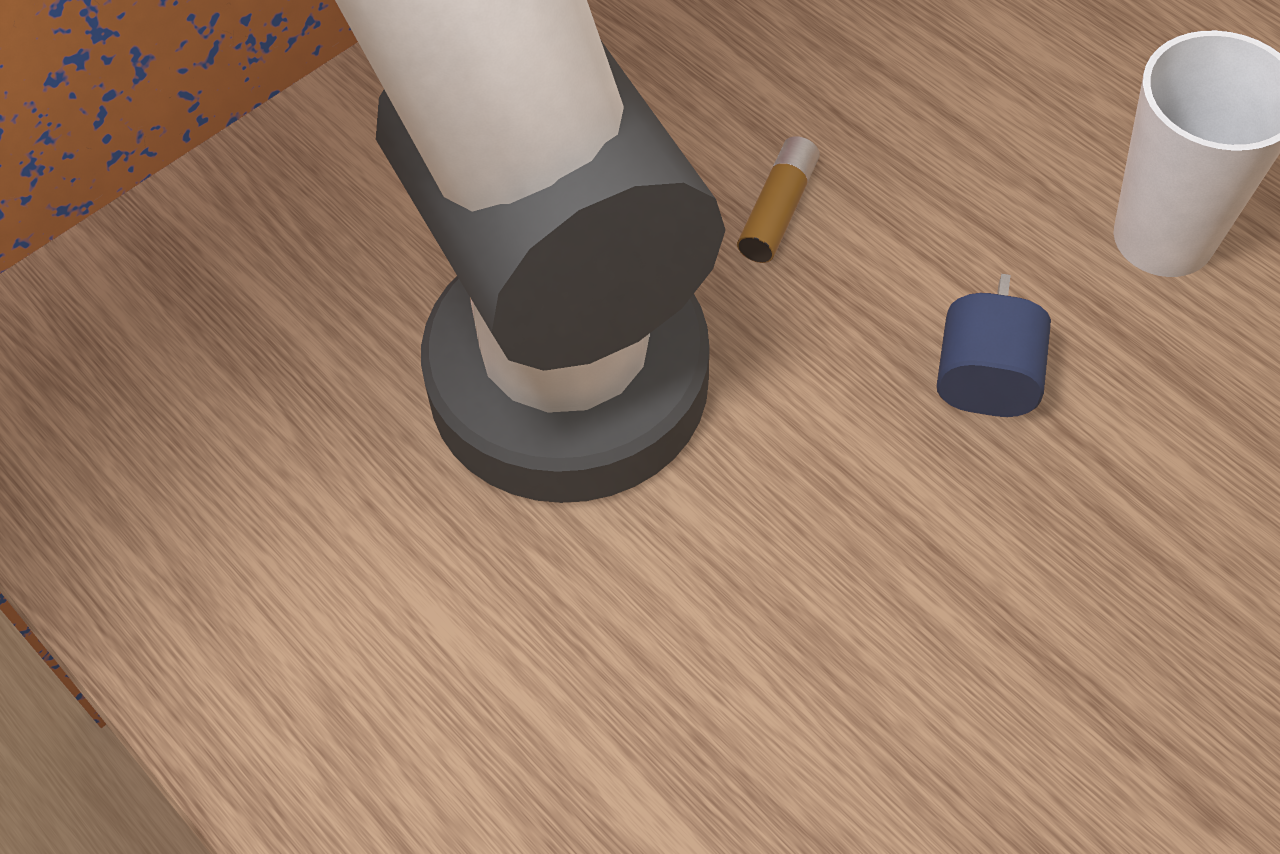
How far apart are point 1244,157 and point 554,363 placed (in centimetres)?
29.7

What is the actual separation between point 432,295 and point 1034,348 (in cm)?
27.3

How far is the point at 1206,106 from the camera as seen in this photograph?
0.728m

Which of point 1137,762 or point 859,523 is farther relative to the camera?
point 859,523

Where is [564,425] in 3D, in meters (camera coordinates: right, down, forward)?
(-0.031, -0.001, 0.681)

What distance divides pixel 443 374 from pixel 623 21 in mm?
253

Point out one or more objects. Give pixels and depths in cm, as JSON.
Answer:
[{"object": "plug", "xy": [994, 353], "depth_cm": 68.9}]

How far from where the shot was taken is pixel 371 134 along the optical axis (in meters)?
0.812

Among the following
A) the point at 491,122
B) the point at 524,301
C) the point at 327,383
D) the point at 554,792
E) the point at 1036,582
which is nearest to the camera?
the point at 491,122

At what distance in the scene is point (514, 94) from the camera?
511mm

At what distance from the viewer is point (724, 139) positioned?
2.641 feet

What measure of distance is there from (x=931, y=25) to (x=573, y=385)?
0.311 metres

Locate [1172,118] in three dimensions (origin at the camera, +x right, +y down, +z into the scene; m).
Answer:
(0.239, -0.138, 0.735)

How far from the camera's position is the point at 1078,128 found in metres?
0.803

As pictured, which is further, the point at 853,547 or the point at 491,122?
the point at 853,547

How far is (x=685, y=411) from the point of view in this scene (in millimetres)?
688

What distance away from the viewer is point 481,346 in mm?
682

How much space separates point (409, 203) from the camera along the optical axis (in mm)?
789
